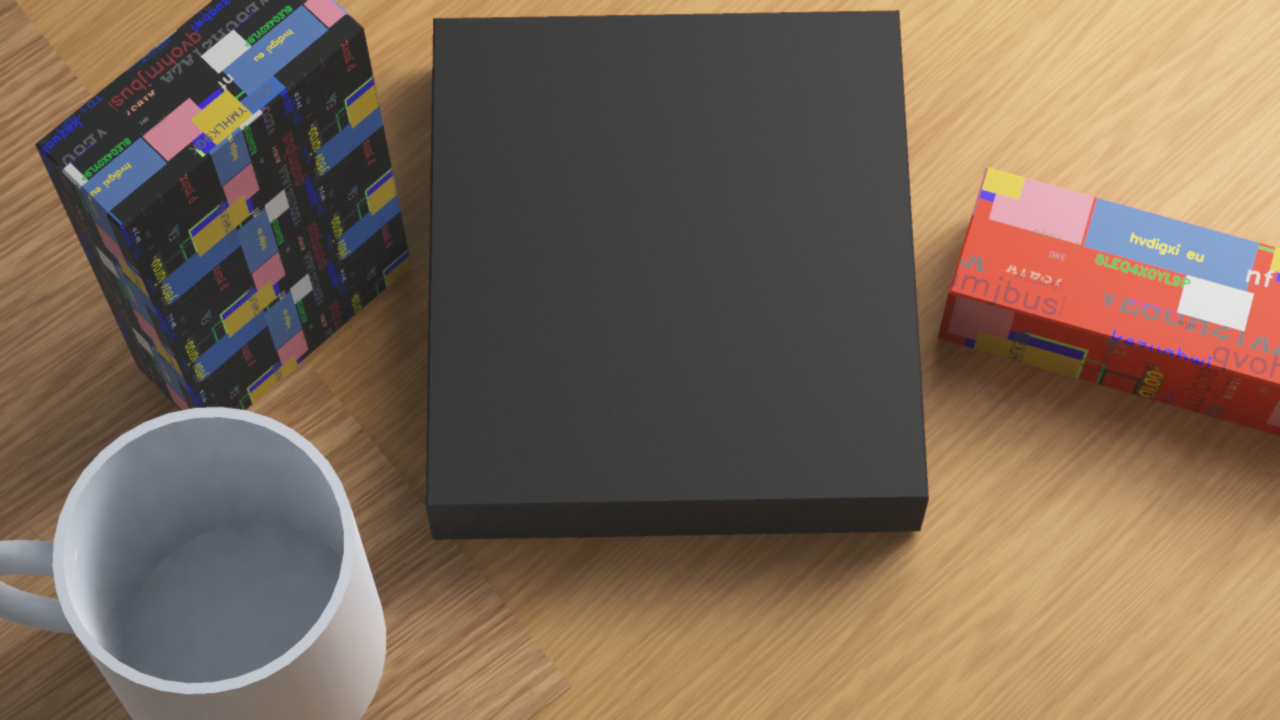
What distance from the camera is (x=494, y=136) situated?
2.895ft

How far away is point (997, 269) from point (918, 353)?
0.121ft

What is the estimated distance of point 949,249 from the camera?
90.2 centimetres

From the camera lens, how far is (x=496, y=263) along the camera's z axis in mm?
865

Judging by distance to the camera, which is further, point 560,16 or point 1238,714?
point 560,16

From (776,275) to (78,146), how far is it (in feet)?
0.764

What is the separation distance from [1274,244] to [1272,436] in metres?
0.068

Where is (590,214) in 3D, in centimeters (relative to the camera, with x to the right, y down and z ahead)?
(-1.6, -4.6, 87.1)

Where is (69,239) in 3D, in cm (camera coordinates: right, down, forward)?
(-18.9, -4.0, 90.4)

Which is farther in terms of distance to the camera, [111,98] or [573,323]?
[573,323]

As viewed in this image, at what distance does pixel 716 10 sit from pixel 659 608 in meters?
0.215

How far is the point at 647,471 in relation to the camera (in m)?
0.838

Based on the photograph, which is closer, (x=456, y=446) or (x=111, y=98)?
(x=111, y=98)

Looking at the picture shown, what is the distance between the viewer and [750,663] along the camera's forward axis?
2.781ft

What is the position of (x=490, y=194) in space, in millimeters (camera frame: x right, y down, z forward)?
(-48, -53, 874)

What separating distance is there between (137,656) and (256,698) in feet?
0.319

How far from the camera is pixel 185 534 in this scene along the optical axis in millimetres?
853

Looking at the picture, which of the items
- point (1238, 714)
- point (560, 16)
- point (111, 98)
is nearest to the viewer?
point (111, 98)

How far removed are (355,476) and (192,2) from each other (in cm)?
18.5

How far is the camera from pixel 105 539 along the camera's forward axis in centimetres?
80.4

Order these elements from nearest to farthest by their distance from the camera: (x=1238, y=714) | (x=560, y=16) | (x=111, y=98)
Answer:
(x=111, y=98), (x=1238, y=714), (x=560, y=16)

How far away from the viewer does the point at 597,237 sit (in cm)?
86.8

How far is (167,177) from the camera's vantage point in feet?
2.412
